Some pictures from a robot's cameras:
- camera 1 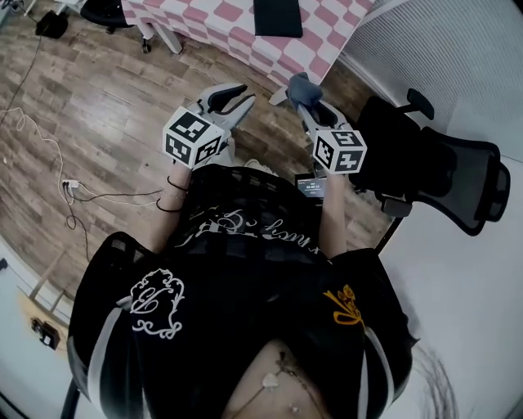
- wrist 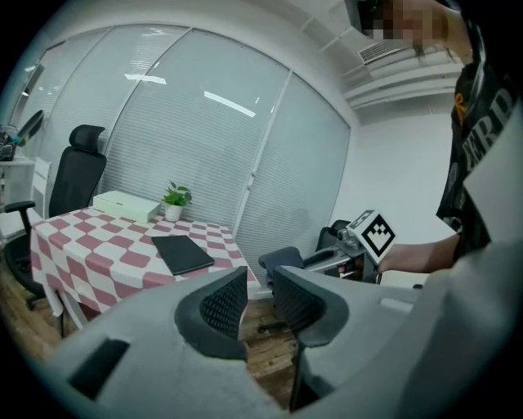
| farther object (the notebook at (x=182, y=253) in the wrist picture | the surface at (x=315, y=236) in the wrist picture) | surface at (x=315, y=236) in the wrist picture |
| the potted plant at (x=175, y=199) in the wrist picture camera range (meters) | 0.617 |
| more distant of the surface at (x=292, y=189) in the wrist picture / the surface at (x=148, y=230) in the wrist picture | surface at (x=292, y=189) in the wrist picture |
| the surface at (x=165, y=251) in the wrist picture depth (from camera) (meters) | 0.329 |
